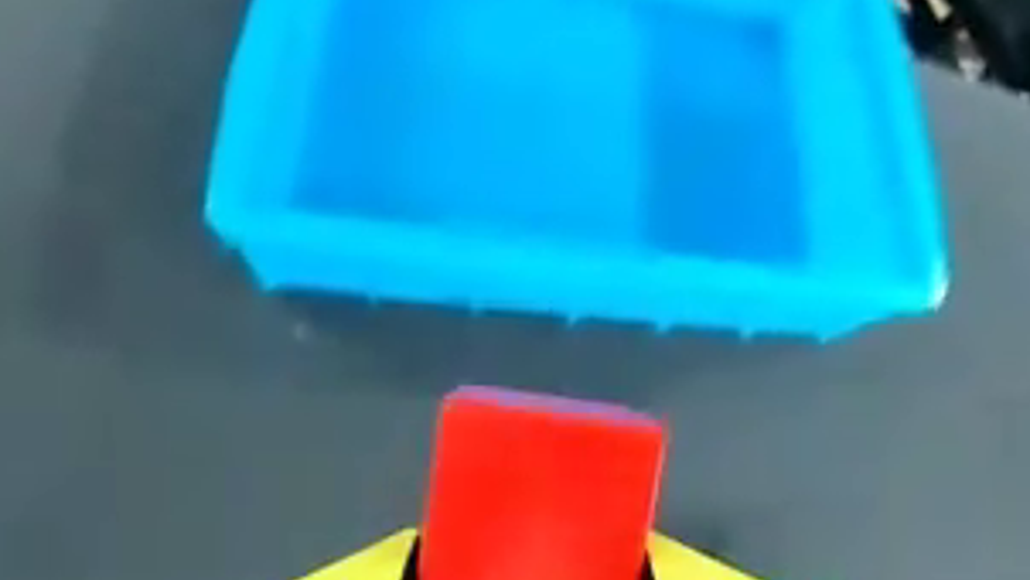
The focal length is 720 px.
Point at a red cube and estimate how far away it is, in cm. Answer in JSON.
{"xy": [540, 506], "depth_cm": 9.9}
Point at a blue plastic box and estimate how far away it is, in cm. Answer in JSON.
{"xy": [547, 76], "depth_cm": 28.3}
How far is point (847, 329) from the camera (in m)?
0.256
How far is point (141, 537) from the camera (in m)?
0.199
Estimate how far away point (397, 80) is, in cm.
26.8
